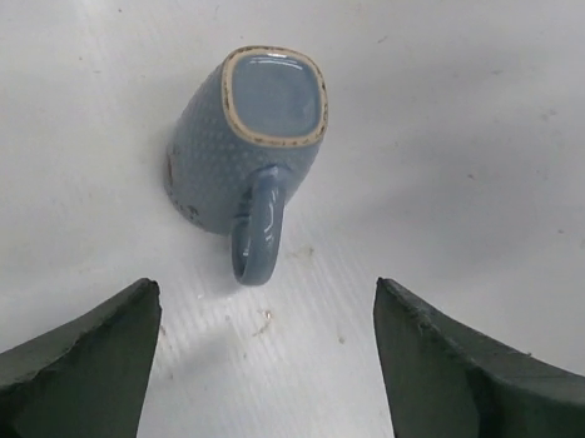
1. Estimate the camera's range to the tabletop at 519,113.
35 centimetres from the camera.
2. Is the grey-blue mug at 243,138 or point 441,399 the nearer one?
Point 441,399 is nearer.
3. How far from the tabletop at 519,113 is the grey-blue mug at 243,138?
Estimated: 25 centimetres.
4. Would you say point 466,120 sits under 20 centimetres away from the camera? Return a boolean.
false
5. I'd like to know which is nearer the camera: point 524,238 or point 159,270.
Closer: point 159,270
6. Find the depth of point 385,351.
Estimated at 13 centimetres.
